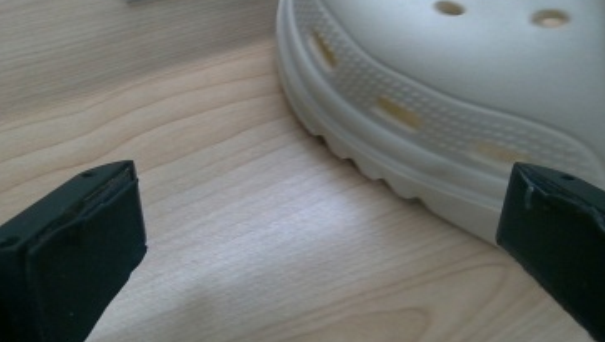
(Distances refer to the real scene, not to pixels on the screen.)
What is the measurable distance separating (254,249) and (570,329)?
0.13 meters

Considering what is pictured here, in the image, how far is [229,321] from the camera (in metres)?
0.13

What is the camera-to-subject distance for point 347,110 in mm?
140

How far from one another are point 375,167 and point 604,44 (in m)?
0.08

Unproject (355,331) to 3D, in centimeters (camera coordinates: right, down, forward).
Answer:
(1.9, 5.8, 13.1)

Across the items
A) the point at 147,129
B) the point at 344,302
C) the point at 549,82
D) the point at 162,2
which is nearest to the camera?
the point at 549,82

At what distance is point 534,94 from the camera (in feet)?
0.35

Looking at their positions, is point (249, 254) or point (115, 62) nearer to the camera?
point (249, 254)

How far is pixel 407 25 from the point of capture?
0.12m

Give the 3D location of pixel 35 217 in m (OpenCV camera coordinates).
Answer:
(-0.046, 0.008, 0.062)

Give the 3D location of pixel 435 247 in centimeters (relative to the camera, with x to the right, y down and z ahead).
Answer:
(5.5, 3.2, 14.8)

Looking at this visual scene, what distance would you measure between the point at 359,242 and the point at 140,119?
0.365ft

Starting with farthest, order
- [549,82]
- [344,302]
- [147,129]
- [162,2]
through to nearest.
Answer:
[162,2], [147,129], [344,302], [549,82]

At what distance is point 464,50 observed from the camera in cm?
11.2

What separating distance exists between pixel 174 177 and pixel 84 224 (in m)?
0.09

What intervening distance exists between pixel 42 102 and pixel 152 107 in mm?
49

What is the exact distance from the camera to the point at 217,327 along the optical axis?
4.99 inches

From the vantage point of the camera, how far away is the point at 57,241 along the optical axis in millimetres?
60

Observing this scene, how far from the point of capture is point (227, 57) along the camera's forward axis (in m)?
0.19

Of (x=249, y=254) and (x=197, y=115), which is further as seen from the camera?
(x=197, y=115)

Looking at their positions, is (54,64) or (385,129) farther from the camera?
(54,64)

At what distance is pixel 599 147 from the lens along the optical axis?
0.11 m

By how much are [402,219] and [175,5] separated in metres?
0.17
